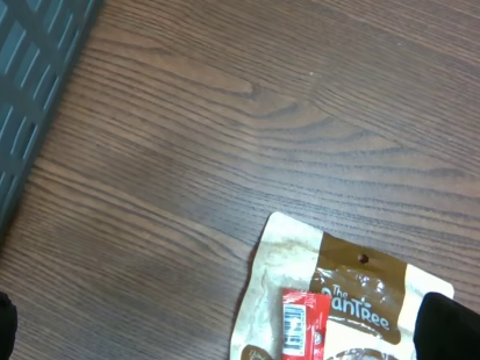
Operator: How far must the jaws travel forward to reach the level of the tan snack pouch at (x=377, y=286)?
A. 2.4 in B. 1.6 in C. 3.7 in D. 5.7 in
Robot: D.
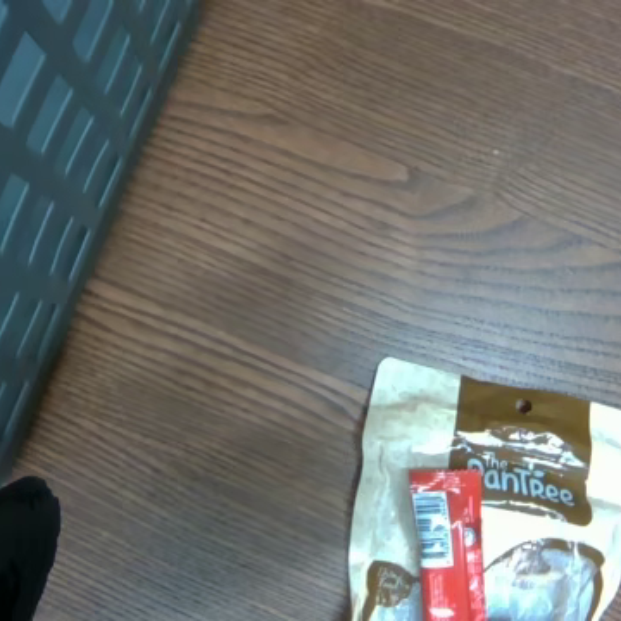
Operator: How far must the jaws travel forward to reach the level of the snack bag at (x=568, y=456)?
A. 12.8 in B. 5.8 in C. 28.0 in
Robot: B.
